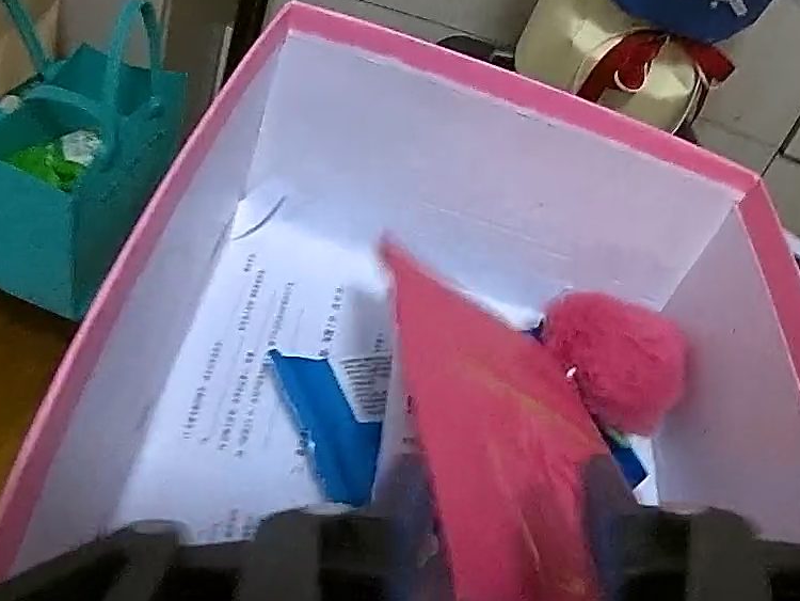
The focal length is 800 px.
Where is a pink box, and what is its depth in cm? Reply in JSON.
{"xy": [489, 78], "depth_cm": 29.6}
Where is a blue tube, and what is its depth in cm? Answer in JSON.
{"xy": [326, 420], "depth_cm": 25.7}
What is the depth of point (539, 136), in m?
0.309
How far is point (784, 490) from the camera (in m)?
0.238
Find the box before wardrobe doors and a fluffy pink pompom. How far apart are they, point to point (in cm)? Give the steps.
Box before wardrobe doors: pixel (399, 109), depth ≈ 30.4 cm
Fluffy pink pompom: pixel (622, 365), depth ≈ 31.0 cm
Gap in the image plane ≈ 13.2 cm
Depth gap = 31.0 - 30.4 = 0.6 cm
Distance = sqrt(gap in the image plane^2 + depth gap^2) = sqrt(13.2^2 + 0.6^2) = 13.2 cm
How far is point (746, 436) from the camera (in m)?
0.269
